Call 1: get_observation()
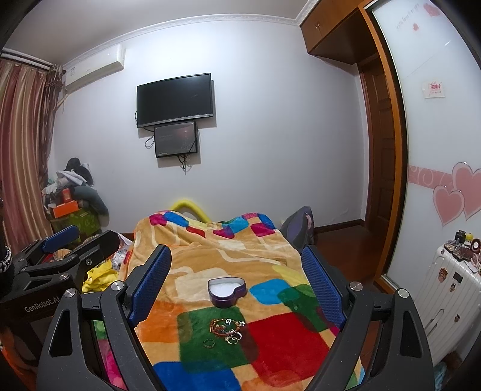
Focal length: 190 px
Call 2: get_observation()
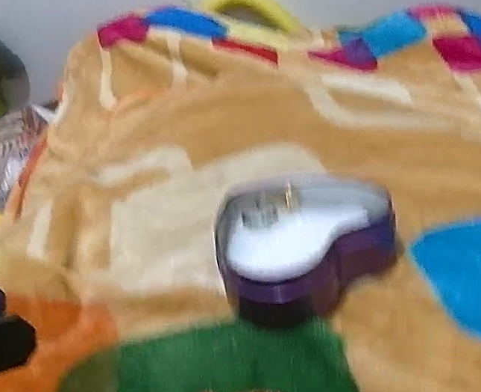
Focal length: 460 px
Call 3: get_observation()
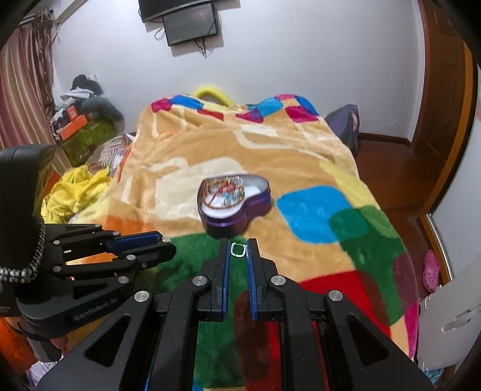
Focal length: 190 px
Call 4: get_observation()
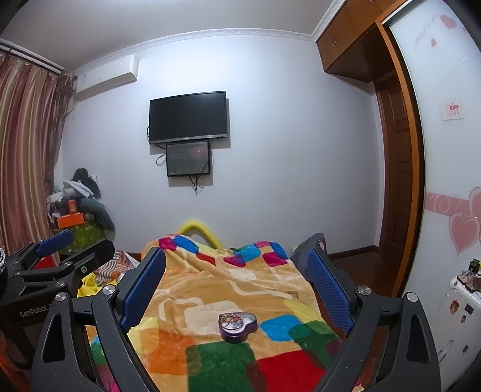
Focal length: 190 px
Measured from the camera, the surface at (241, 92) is 1.59 m away.
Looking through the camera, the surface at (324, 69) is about 1.57 m away.
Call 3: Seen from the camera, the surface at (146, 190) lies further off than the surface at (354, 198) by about 0.08 m.
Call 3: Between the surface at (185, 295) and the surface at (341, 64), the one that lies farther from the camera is the surface at (341, 64).
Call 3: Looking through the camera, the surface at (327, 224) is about 0.21 m away.
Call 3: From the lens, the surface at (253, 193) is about 0.23 m away.
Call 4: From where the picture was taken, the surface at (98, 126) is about 1.54 m away.
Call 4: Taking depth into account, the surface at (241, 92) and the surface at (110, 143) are 1.39 m apart.
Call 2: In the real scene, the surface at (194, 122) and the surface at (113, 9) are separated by 1.35 m, point to point.
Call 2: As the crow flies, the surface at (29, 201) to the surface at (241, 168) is 0.38 m.
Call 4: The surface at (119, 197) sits 1.64 m from the camera.
